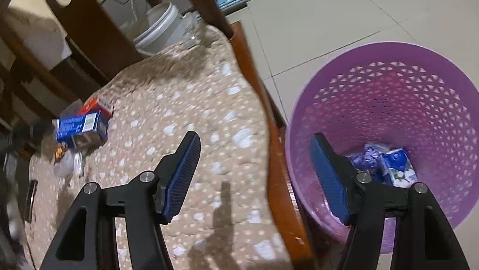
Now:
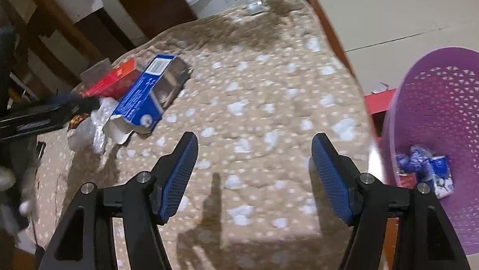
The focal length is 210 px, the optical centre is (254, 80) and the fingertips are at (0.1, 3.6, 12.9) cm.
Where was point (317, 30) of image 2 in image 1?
[229, 56]
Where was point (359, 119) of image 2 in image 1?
[257, 128]
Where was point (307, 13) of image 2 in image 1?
[222, 43]
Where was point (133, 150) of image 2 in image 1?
[103, 172]
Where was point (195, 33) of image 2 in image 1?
[143, 71]
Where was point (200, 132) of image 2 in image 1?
[146, 151]
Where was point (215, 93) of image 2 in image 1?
[156, 120]
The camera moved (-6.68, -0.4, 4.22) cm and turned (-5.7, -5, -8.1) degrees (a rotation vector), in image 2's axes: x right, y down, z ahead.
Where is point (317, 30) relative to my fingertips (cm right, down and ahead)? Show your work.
Match in image 1: (229, 56)
Lens distortion: small
Corrected for the turn = (229, 56) rotated by (5.7, 5, 8.1) degrees = (252, 33)
Disparity in x = 252 - 317 = -65 px
Pixels from centre = 252 - 254 = -2 px
Depth = (focal length * move right - pixels from centre * move ahead) / disparity = (210 * (-6.68) - (-2) * 4.22) / (-65) = (-1402.8 - (-8.44)) / (-65) = -1394.36 / (-65) = 21.5 cm
Right of the camera: about 6.8 cm
Down from the camera: about -5.4 cm
Offset = (right, down, depth) - fingertips = (6.8, -5.4, 21.5) - (0.1, 3.6, 12.9) = (6.7, -9.0, 8.6) cm
Between the fingers? no
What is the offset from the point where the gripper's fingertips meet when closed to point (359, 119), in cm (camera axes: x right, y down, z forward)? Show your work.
Match in image 1: (257, 128)
Lens distortion: too large to triangulate
Estimated depth: about 14.3 cm
Right of the camera: about 8.0 cm
Down from the camera: about 3.0 cm
Offset = (right, down, depth) - fingertips = (8.0, 3.0, 14.3) - (0.1, 3.6, 12.9) = (7.9, -0.6, 1.4) cm
Between the fingers? no
